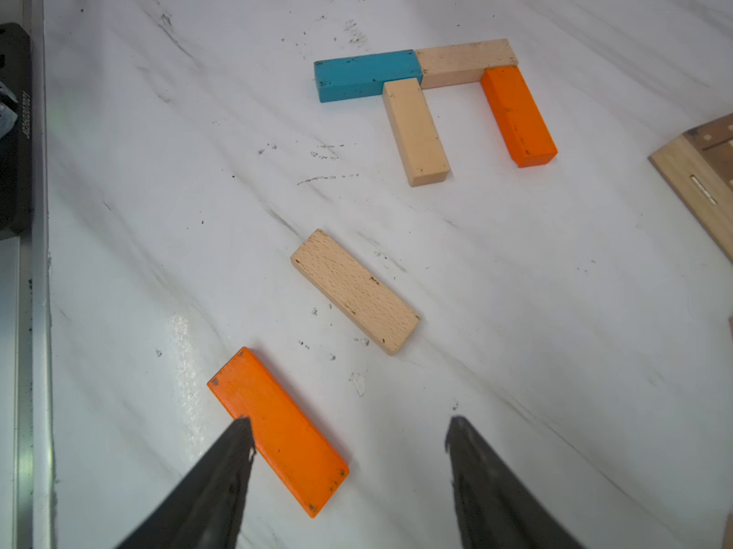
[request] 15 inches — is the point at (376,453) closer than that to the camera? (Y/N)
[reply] Y.
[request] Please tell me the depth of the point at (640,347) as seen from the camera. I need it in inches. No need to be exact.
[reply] About 9 inches.
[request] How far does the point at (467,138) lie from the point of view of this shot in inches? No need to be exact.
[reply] About 10 inches.
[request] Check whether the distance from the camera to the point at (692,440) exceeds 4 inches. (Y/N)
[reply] Y.
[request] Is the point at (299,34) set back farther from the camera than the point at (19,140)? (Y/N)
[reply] Y.
